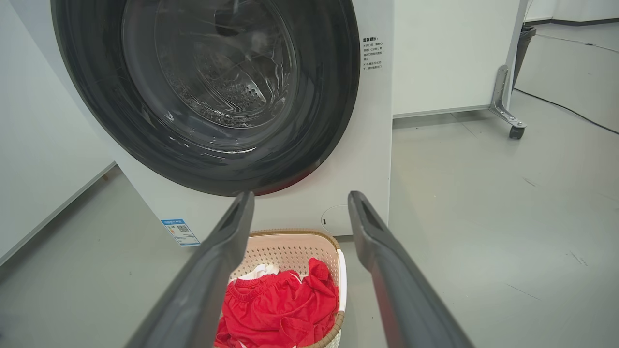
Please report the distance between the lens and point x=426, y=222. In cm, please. Roughly 66.0 centimetres.
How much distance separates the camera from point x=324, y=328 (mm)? Depth: 445 millimetres.
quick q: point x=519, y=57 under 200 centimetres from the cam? yes
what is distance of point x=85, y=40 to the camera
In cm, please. 36.2 centimetres from the camera.
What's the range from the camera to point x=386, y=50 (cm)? Somewhere near 36.9 centimetres.
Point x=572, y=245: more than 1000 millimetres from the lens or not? no
